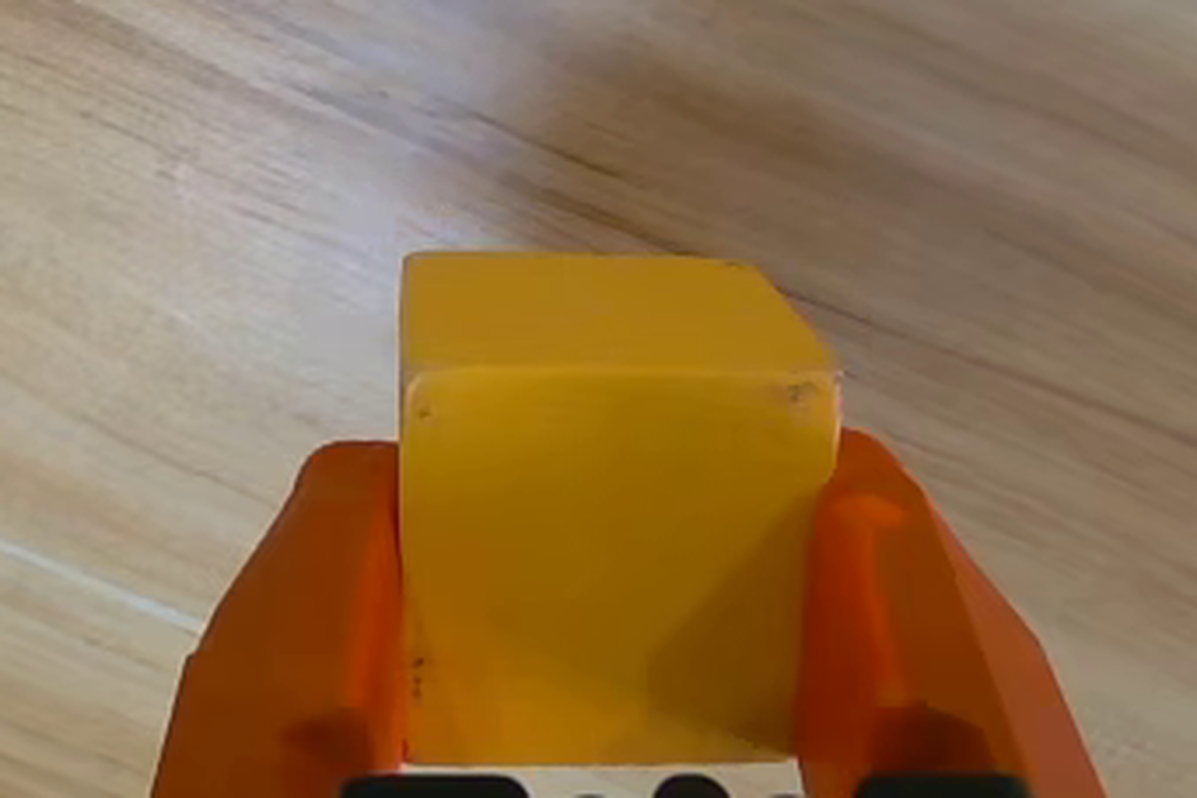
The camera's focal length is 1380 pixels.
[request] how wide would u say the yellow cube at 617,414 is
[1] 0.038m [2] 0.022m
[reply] [1] 0.038m
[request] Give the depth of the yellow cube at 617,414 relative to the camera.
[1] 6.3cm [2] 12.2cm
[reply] [2] 12.2cm
